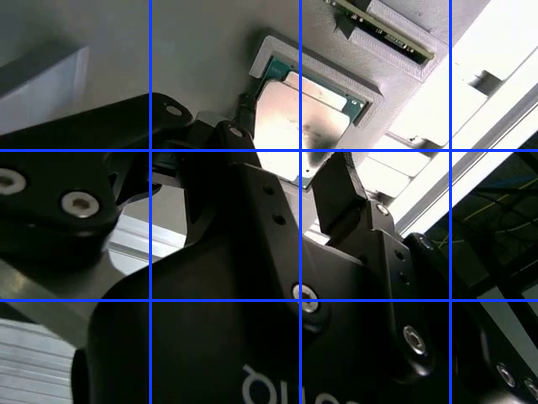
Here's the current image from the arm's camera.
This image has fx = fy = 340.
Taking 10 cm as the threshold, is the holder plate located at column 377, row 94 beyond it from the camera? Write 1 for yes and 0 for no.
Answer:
1
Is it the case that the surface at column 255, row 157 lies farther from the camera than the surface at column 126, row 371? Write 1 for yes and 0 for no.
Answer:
1
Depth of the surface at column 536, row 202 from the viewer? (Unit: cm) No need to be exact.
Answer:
The camera is 121 cm from the surface at column 536, row 202.
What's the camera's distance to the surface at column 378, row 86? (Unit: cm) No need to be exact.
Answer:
Estimated at 15 cm.
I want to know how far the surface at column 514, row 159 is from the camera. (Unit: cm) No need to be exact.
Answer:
Around 109 cm.
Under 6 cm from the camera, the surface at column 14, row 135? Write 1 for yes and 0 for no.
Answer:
0
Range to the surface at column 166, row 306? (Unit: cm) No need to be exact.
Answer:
About 6 cm from the camera.
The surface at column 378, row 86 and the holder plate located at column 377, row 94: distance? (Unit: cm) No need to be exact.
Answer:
About 1 cm, straight-line.
